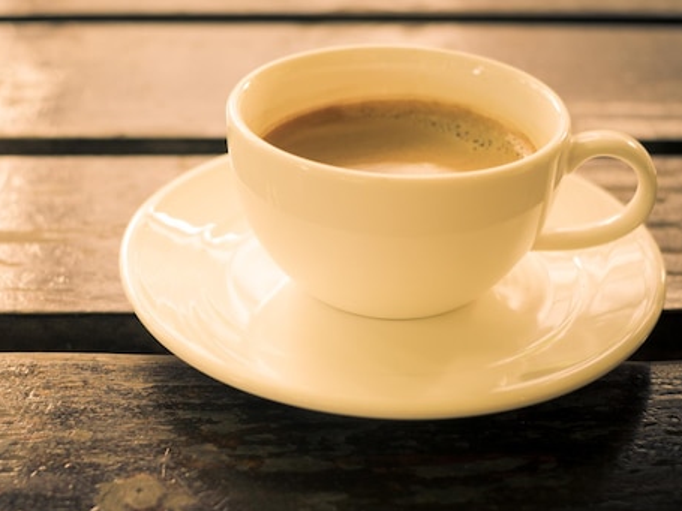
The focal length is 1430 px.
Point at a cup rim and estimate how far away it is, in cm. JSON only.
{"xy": [400, 176], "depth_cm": 37.0}
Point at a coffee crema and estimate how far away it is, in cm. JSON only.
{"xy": [402, 138], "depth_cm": 45.3}
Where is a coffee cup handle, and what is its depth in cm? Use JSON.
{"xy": [627, 213], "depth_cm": 40.0}
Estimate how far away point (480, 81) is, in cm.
44.0
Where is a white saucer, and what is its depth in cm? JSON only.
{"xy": [367, 354], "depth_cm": 37.7}
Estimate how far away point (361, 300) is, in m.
0.387
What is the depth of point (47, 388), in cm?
38.2
